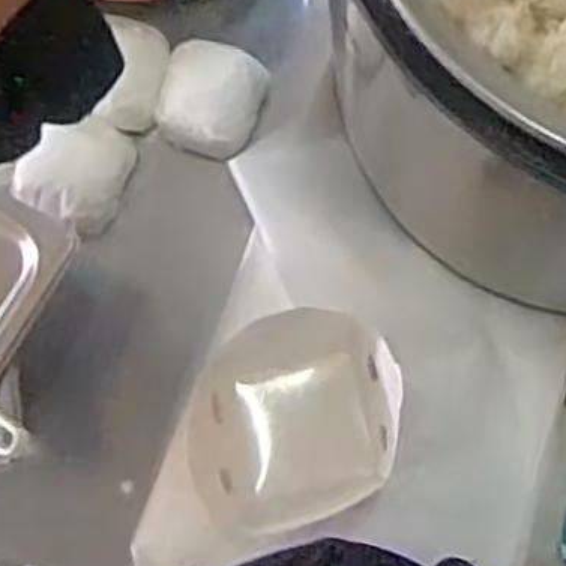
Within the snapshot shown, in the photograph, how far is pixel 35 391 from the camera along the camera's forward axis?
0.758 metres

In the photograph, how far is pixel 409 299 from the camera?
694mm

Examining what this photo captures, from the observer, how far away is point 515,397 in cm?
68.1

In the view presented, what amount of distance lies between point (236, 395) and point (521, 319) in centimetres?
21.2

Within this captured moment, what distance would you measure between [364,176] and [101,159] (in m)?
0.194

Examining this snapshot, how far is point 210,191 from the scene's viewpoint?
76.0 cm

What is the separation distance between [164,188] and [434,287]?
0.226 metres

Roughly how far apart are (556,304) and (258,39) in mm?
326

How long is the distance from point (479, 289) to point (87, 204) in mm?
287

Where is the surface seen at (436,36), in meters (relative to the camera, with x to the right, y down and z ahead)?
(0.066, -0.106, 0.402)

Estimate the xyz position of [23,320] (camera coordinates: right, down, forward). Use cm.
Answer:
(-16.1, 2.2, 61.2)

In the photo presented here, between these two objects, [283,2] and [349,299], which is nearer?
[349,299]

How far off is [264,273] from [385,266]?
0.287 ft

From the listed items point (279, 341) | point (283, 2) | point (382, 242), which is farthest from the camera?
point (283, 2)

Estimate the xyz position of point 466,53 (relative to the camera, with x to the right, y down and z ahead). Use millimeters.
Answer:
(79, -99, 400)

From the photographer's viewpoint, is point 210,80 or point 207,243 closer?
point 210,80

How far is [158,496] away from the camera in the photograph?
0.685 metres

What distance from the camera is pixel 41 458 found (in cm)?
76.7

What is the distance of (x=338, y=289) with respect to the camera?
0.696 meters

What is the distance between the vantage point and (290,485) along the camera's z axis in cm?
65.9

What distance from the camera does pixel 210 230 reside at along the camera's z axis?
0.767 m

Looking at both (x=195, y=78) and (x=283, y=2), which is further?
(x=283, y=2)

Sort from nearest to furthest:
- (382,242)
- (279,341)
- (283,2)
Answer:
(279,341) < (382,242) < (283,2)
